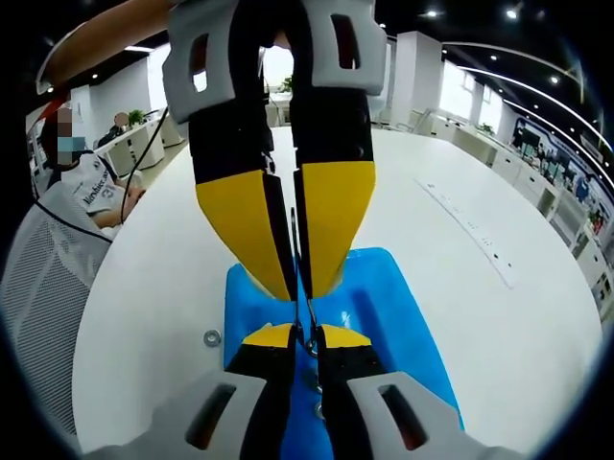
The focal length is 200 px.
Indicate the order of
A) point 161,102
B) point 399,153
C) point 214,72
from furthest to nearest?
point 161,102 → point 399,153 → point 214,72

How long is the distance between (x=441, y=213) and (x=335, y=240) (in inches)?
12.47

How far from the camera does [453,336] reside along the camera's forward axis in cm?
13.9

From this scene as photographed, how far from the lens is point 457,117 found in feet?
10.501

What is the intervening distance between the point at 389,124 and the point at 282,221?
187.95 inches

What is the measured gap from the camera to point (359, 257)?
15.0 cm

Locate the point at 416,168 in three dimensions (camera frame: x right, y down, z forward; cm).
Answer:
(26.4, -16.2, 42.8)

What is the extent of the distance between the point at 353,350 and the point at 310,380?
74mm

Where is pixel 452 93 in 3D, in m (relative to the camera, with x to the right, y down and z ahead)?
(3.236, -3.186, 2.853)

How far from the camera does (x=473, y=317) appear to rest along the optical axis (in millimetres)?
150

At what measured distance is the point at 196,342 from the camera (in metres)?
0.136

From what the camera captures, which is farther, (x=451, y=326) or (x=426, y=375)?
(x=451, y=326)

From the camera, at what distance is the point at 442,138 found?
7.746 ft

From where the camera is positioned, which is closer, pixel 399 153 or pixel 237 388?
pixel 237 388

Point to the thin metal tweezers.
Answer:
(312, 311)

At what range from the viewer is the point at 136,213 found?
10.74 inches

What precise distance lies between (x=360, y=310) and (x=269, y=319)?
78mm

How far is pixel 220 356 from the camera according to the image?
13.0cm

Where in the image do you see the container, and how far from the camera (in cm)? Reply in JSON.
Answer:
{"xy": [393, 298], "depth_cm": 13.3}
